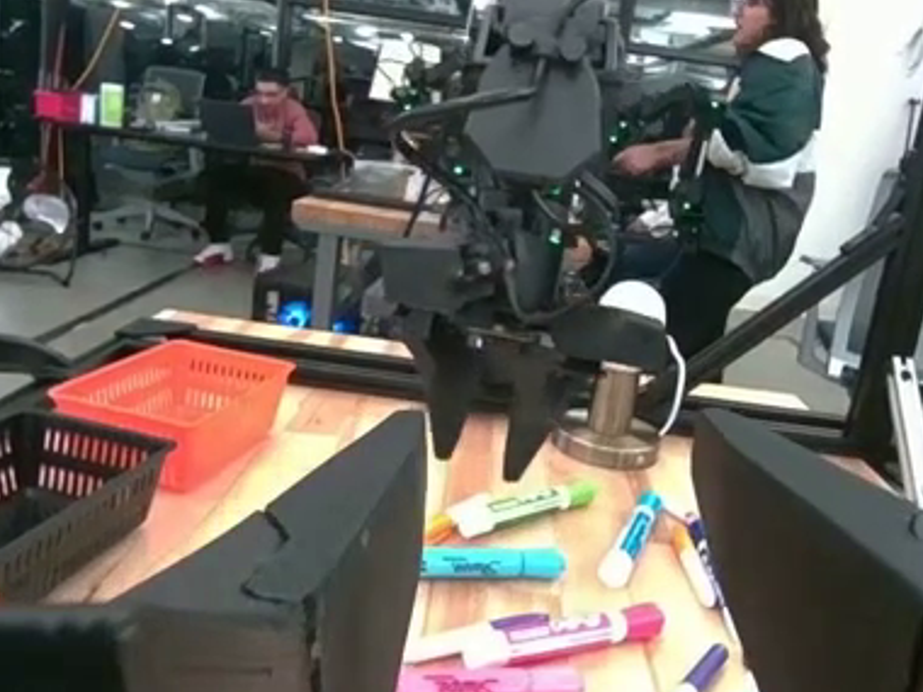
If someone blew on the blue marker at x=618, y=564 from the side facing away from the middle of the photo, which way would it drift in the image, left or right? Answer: left
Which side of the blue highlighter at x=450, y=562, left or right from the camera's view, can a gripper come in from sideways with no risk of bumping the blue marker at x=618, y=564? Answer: left
